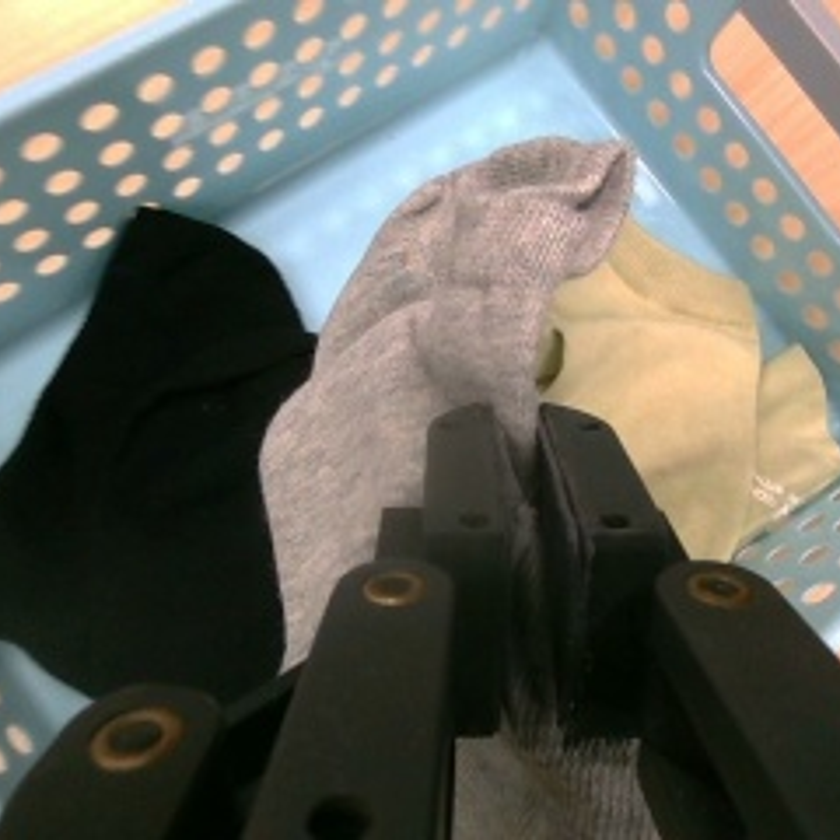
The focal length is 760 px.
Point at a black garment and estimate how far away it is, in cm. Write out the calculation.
Location: (103, 565)
Edge pixels: (32, 655), (299, 330)
Size in the image = sqrt((299 - 32)^2 + (655 - 330)^2) = 421 px
True size ≈ 11.2 cm
Distance from the camera = focal length * true size / size in the image = 760 * 11.2 / 421 = 20.2 cm
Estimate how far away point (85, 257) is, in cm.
22.1
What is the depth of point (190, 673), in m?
0.208
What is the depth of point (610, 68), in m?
0.269
